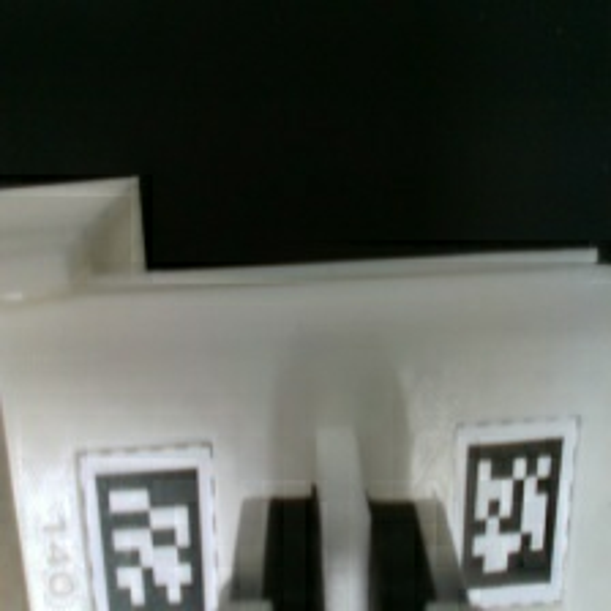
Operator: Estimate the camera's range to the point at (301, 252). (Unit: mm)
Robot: around 141 mm
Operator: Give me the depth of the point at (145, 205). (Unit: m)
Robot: around 0.131 m
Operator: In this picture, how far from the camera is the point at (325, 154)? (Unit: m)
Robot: around 0.137 m
